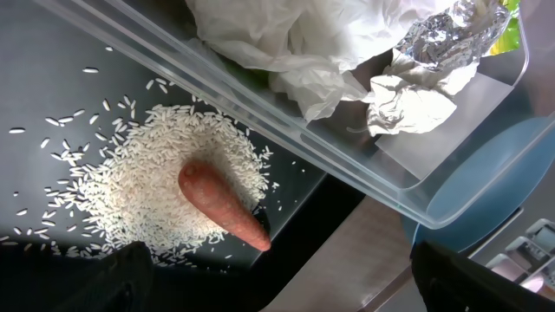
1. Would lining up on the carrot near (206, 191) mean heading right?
No
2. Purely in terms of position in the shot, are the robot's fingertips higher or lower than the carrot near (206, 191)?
Lower.
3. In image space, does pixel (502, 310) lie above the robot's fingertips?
No.
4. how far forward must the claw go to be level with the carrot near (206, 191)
Roughly 3.2 inches.
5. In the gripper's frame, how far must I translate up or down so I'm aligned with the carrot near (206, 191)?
1.1 inches down.
